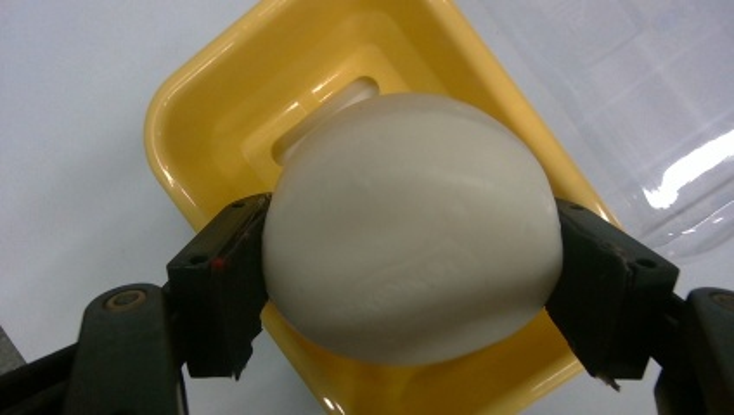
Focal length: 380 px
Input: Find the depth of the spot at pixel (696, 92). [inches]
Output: 4.9 inches from the camera.
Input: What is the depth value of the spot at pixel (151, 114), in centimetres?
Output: 10.3 centimetres or so.
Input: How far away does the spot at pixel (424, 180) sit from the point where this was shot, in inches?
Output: Approximately 2.7 inches.
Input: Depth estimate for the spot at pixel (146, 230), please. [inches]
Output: Roughly 5.8 inches from the viewpoint.
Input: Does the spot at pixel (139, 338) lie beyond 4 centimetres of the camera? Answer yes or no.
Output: Yes.
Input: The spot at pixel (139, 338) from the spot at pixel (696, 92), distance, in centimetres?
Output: roughly 16.9 centimetres
